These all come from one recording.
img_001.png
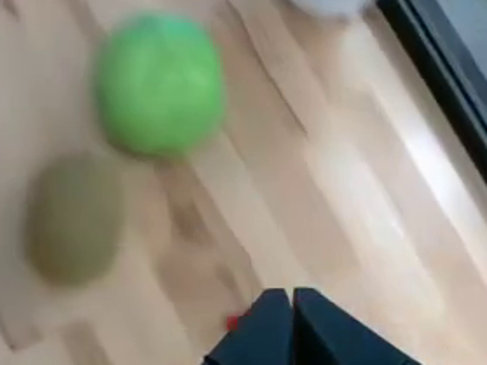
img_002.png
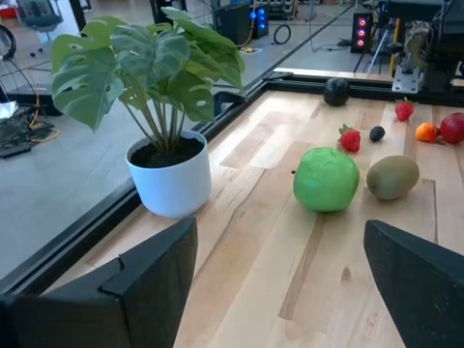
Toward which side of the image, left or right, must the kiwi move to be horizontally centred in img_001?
right
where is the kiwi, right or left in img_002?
right
